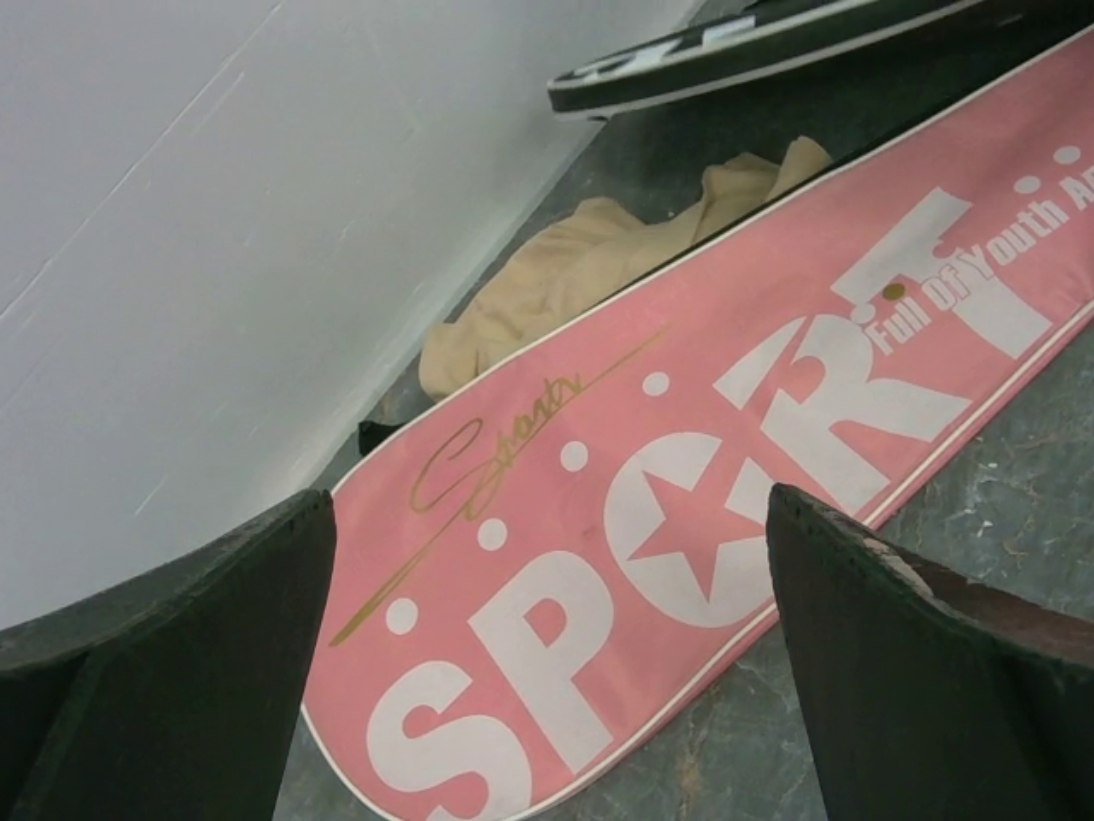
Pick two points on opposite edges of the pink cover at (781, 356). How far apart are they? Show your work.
Physical span ≈ 18.8 cm
Opposite edges: (699, 250), (896, 506)
Span in pixels = √((896 - 699)² + (506 - 250)²) = 323 px
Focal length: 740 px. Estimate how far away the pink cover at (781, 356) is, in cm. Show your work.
Depth = focal length · physical span / span in pixels = 740 · 18.8 / 323 = 43.1 cm
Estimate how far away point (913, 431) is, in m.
0.375
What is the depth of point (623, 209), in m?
0.545
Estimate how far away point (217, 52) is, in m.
0.451
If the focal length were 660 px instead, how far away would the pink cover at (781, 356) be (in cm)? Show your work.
Depth = focal length · physical span / span in pixels = 660 · 18.8 / 323 = 38.4 cm
